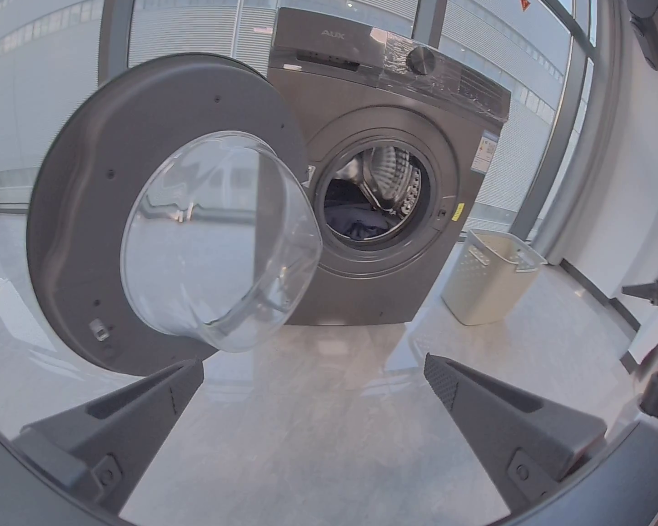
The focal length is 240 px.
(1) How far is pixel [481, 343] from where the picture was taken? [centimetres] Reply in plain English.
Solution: 87.8 centimetres or so.
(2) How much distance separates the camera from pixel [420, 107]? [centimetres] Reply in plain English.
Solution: 42.1 centimetres from the camera.
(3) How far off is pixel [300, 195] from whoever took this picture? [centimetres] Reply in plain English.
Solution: Somewhere near 33.5 centimetres.
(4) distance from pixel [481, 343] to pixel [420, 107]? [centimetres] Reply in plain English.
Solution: About 91.8 centimetres apart.
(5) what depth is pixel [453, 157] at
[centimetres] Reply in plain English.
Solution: Around 51.3 centimetres.
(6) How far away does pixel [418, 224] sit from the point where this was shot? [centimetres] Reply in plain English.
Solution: I'd estimate 62.9 centimetres.
